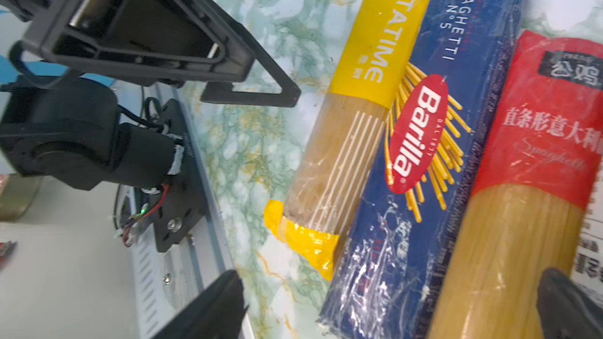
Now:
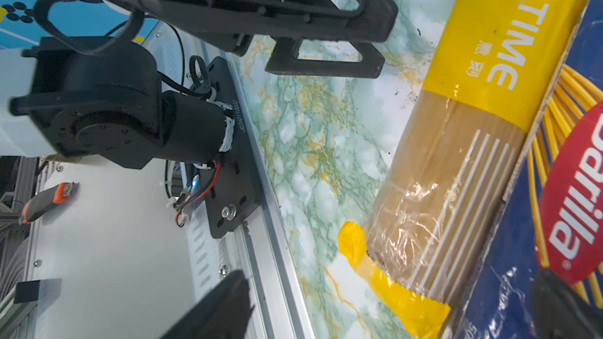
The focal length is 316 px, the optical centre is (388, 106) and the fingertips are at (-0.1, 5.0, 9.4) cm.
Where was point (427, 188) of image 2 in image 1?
[324, 156]
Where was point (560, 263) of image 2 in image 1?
[399, 180]
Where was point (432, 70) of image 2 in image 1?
[333, 79]
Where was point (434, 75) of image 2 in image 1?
[334, 82]
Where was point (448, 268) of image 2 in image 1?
[337, 208]
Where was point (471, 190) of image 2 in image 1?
[353, 151]
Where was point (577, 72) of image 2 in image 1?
[412, 64]
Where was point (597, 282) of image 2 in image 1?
[420, 187]
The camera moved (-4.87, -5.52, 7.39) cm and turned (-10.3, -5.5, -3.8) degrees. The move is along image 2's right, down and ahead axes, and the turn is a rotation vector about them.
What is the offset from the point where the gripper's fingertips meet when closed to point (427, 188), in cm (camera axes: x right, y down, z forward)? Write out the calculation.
Match in image 1: (324, 156)
Lens distortion: small
With the camera's turn undone = (324, 156) rotated by (10.3, 5.5, 3.8) degrees = (354, 95)
Parallax in y = 95 − 188 = -93 px
Pixels from centre = 95 − 106 = -11 px
Depth = (focal length × move down − pixels from centre × move ahead) ÷ parallax = (316 × (-5.52) − (-11) × 7.39) ÷ (-93) = (-1744.32 − (-81.29)) ÷ (-93) = -1663.03 ÷ (-93) = 17.9 cm
Right of the camera ≈ 2.2 cm
Down from the camera ≈ 4.3 cm
Offset = (right, down, depth) − fingertips = (2.2, 4.3, 17.9) − (-0.1, 5.0, 9.4) = (2.3, -0.7, 8.5) cm
Between the fingers? no
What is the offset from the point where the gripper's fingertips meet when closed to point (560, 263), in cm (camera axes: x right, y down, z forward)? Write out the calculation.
Match in image 1: (399, 180)
Lens distortion: small
With the camera's turn undone = (399, 180) rotated by (10.3, 5.5, 3.8) degrees = (426, 124)
Parallax in y = 124 − 263 = -139 px
Pixels from centre = 124 − 106 = 18 px
Depth = (focal length × move down − pixels from centre × move ahead) ÷ parallax = (316 × (-5.52) − 18 × 7.39) ÷ (-139) = (-1744.32 − 133.02) ÷ (-139) = -1877.34 ÷ (-139) = 13.5 cm
Right of the camera ≈ 7.3 cm
Down from the camera ≈ 6.3 cm
Offset = (right, down, depth) − fingertips = (7.3, 6.3, 13.5) − (-0.1, 5.0, 9.4) = (7.4, 1.3, 4.1) cm
Between the fingers? no
